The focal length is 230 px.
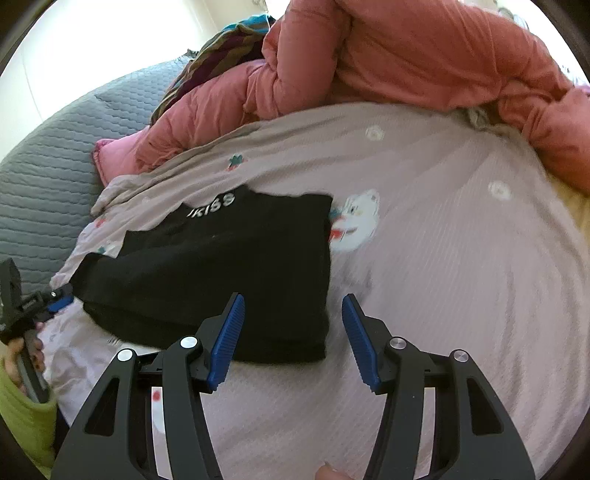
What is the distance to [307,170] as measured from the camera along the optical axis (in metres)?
0.338

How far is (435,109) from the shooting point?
0.326m

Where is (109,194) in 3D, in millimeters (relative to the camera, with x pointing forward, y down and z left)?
(609, -177, 668)

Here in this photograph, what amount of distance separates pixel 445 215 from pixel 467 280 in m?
0.083

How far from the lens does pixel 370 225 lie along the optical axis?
0.766 ft

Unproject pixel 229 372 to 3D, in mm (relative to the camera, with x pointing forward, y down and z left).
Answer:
(161, 107, 53)

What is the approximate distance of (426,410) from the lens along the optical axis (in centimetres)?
9.8

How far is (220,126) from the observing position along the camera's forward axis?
1.671 feet

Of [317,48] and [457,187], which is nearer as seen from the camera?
[457,187]

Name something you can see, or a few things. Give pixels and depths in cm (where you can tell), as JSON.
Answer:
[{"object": "sheet", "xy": [460, 258], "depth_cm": 16.4}, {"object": "grey quilted headboard", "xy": [48, 166]}]

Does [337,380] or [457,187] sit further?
[457,187]

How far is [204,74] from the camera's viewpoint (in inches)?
19.25

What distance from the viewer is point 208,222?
1.071 ft

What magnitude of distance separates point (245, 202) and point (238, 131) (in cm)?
27.6

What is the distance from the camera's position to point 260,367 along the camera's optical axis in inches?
6.21

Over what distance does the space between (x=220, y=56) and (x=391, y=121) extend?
19.60 inches

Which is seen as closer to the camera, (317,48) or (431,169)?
(431,169)

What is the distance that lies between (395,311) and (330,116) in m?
0.409
